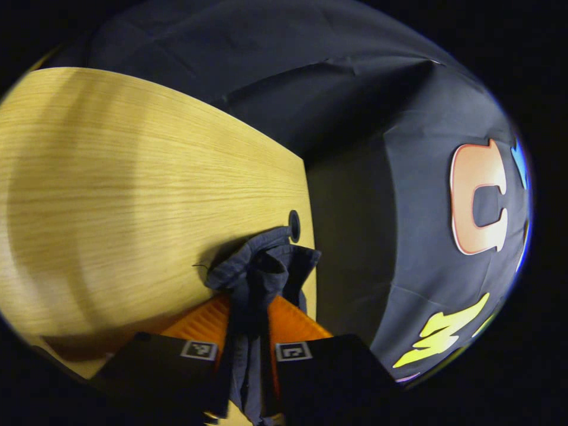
(1) For my depth test, please say which of the spot at (235, 240) and the spot at (318, 199) is the farther object.
Solution: the spot at (318, 199)
(2) the depth at the spot at (331, 286)?
Solution: approximately 40.1 centimeters
(3) From this vantage point, how far off is the spot at (370, 303)?
Solution: approximately 35.8 centimeters
(4) For this image, determine the depth of the spot at (319, 235).
Solution: approximately 41.1 centimeters
(5) depth from camera for the spot at (325, 86)
Solution: approximately 33.3 centimeters
